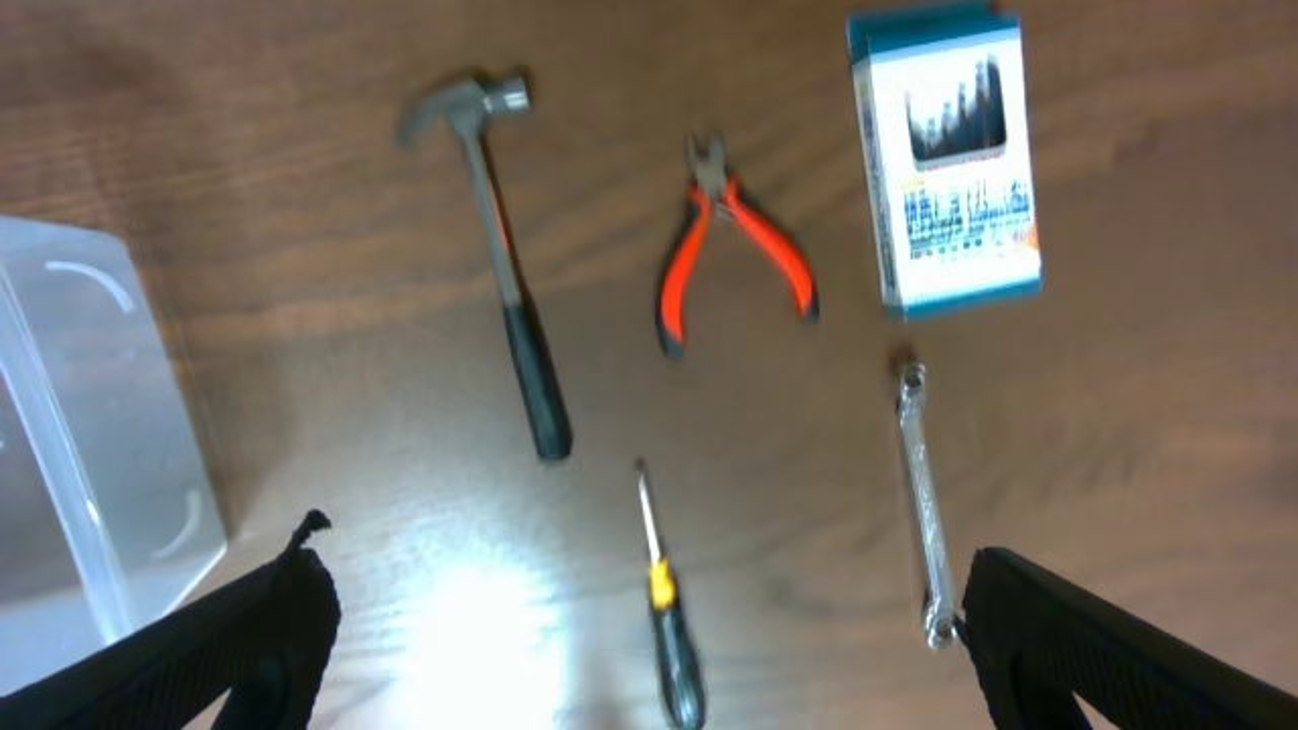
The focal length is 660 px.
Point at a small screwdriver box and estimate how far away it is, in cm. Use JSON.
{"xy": [935, 53], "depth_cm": 30.7}
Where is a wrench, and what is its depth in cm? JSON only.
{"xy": [940, 587], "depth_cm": 36.5}
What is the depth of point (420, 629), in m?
0.342
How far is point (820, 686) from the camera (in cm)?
37.4
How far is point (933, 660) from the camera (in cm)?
38.0
